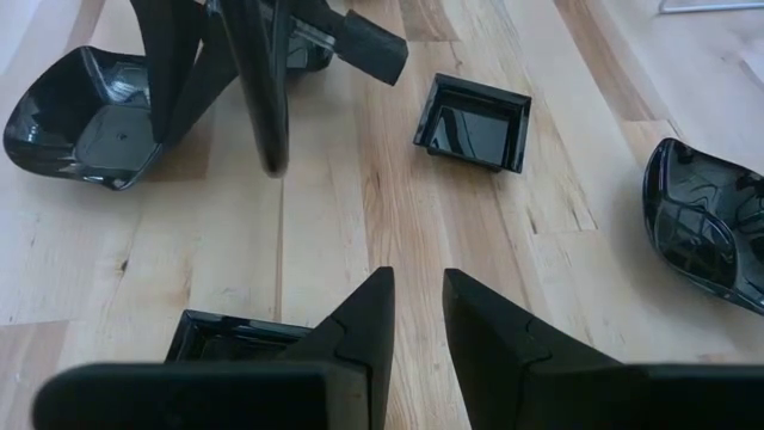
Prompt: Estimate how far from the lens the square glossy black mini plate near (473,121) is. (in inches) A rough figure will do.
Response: 10 in

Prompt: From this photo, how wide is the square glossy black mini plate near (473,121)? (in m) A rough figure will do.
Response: 0.06 m

